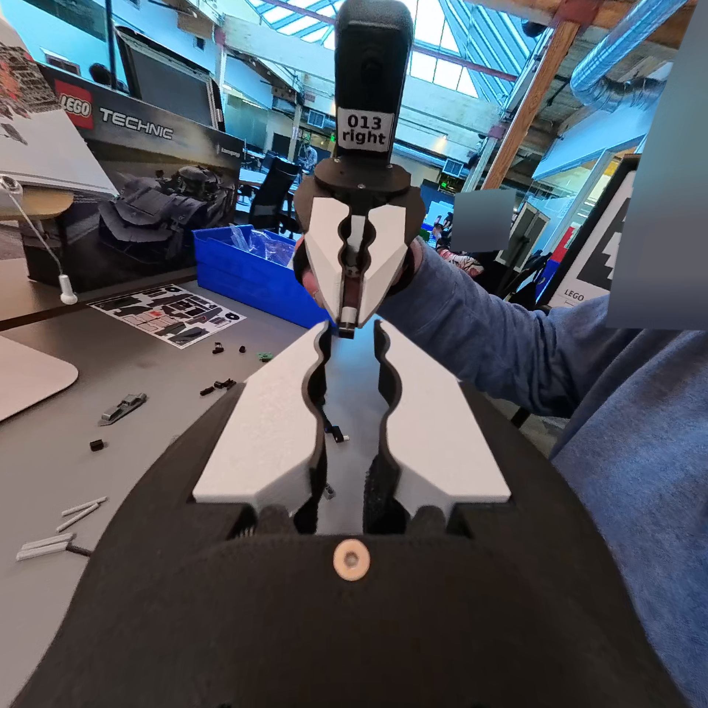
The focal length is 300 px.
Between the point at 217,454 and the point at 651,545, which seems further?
the point at 651,545

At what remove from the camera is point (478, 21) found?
411.7 centimetres

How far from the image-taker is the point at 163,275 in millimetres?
567

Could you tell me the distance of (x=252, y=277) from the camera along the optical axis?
53.9cm

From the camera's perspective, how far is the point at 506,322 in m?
0.362

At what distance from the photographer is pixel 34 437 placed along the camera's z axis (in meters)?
0.249

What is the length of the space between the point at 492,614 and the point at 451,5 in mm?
6454

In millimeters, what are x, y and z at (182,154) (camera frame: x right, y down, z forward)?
(-294, -342, 509)

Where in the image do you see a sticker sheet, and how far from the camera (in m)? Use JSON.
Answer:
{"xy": [169, 315], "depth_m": 0.464}

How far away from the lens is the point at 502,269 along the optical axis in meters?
1.728

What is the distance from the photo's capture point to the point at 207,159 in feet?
1.860

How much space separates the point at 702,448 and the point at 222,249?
61.3 cm

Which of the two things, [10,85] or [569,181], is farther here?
[569,181]

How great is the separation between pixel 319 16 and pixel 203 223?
22.337 ft

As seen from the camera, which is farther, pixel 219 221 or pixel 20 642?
pixel 219 221

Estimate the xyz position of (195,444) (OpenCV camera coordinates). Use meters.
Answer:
(-0.039, 0.023, 0.074)

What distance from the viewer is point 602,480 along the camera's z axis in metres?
0.229

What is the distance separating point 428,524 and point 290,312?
20.98 inches
